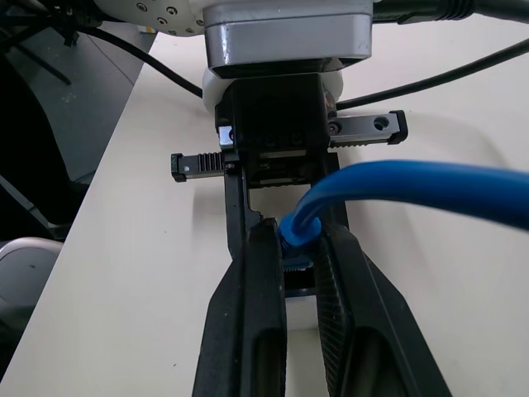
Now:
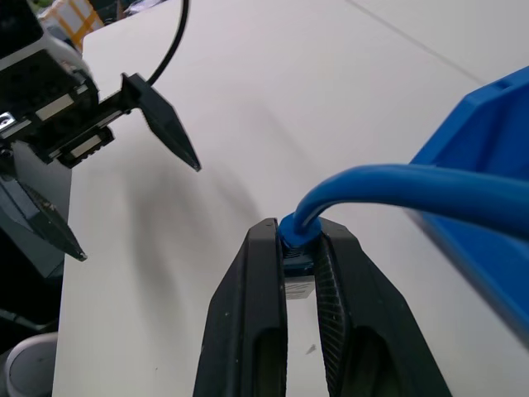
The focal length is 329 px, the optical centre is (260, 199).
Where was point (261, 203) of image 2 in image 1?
hidden
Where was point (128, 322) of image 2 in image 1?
[155, 280]
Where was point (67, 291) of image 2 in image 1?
[89, 205]
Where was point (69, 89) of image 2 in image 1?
moved
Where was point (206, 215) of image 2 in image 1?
hidden
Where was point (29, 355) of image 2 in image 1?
[23, 257]
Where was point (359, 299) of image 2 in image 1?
on the gripper
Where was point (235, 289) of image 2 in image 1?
on the gripper
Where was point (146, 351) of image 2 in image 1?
[169, 332]
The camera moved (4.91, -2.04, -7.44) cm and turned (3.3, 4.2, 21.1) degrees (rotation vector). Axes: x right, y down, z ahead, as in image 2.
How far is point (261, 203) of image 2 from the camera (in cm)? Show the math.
In image 1: hidden, so can't triangulate
Estimated depth ≈ 25.8 cm
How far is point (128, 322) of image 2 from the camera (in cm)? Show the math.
In image 1: (155, 280)
Lens distortion: small
Without the rotation = (155, 280) rotated by (-3.3, -4.2, -21.1) degrees = (168, 341)
Shift in x = 168 - 128 = 40 px
Pixels from centre = 168 - 260 = -92 px
Depth = (focal length · move right - pixels from centre · move ahead) / shift = (329 · 4.91 - (-92) · (-7.44)) / 40 = (1615.39 - 684.48) / 40 = 930.91 / 40 = 23.3 cm
